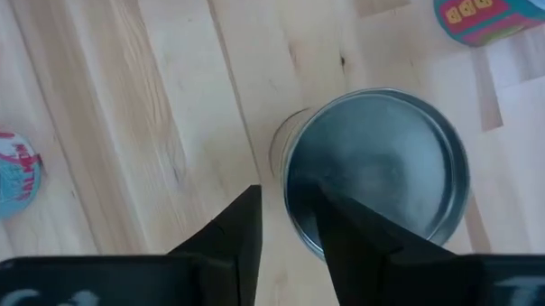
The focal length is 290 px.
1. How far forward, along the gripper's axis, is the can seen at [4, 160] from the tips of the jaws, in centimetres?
The can seen at [4, 160] is 6.0 cm ahead.
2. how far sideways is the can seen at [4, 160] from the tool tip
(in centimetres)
16.2 cm to the left.
